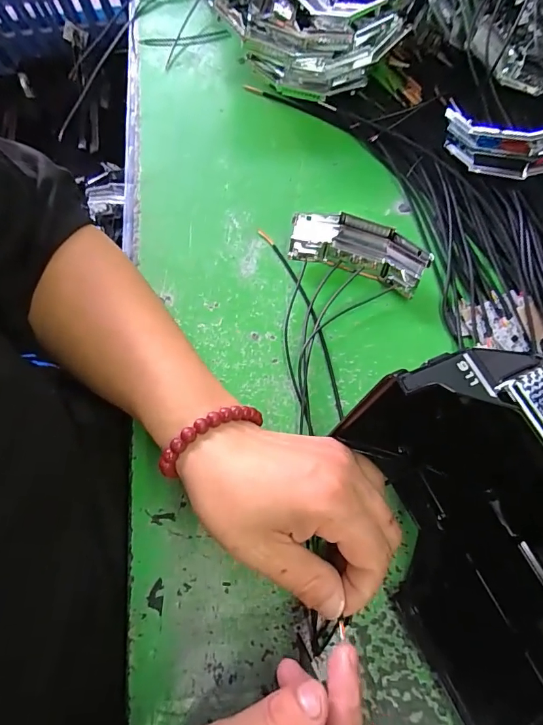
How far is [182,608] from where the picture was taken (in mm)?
259

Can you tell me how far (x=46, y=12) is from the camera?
0.760 m

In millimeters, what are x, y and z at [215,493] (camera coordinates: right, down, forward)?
(-27, 63, 210)

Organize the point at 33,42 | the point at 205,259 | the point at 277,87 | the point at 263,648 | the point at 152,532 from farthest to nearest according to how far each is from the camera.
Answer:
the point at 33,42
the point at 277,87
the point at 205,259
the point at 152,532
the point at 263,648

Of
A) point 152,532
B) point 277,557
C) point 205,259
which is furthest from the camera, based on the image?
point 205,259

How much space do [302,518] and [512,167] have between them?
0.925 ft

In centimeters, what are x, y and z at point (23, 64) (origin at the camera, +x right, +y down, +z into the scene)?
(-42.4, -51.0, 79.0)

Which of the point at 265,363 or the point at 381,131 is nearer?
the point at 265,363

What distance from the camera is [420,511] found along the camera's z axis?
10.29 inches

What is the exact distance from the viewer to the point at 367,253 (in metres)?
0.316

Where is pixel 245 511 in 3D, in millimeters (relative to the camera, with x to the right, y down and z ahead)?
(-12, 69, 201)

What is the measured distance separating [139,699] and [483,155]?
415 millimetres

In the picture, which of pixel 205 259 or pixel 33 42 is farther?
pixel 33 42

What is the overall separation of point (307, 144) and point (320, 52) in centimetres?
6.5

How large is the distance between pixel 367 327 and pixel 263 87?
23.6cm

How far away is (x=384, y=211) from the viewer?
34.2 cm

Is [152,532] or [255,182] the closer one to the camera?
[152,532]

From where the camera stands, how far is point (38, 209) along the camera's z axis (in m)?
0.264

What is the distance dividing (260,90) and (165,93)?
8.7 cm

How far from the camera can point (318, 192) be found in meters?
0.353

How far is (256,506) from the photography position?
7.85 inches

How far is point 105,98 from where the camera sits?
75.1 cm

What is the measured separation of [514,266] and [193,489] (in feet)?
0.873
